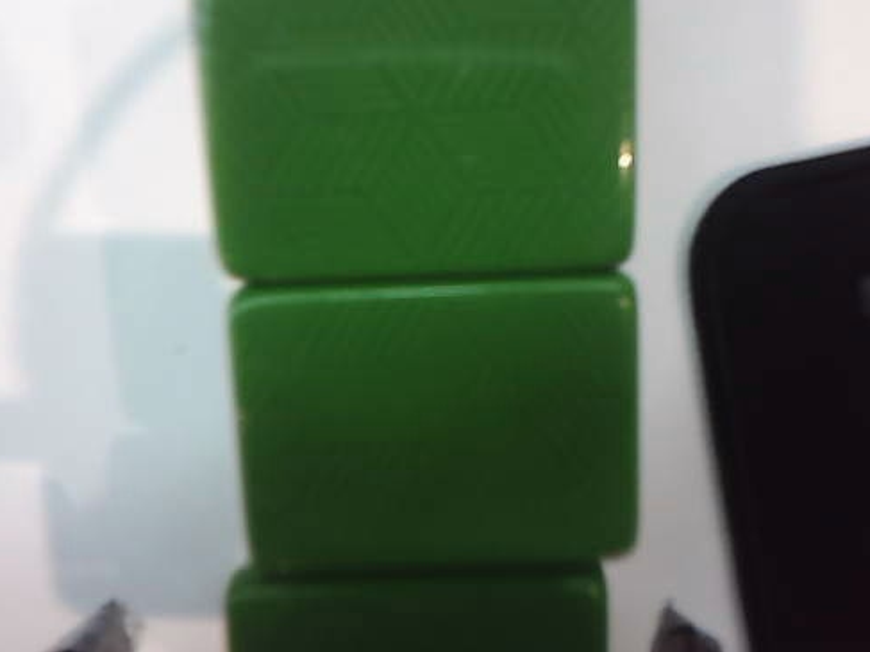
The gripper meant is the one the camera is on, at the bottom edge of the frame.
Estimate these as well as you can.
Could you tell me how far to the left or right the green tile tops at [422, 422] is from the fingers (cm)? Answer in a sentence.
It's 0.5 centimetres to the right.

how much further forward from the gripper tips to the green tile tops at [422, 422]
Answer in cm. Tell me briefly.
0.7 centimetres forward.

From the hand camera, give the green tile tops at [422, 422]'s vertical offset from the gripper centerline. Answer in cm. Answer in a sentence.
That's 2.6 centimetres up, gripper frame.

